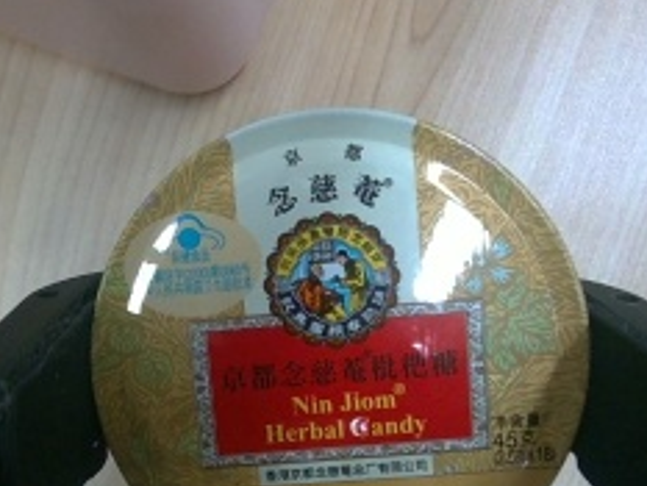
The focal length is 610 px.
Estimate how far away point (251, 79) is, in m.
0.190
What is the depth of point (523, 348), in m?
0.082
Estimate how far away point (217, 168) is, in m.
0.082
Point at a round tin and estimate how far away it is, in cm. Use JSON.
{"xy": [340, 334], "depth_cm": 8.2}
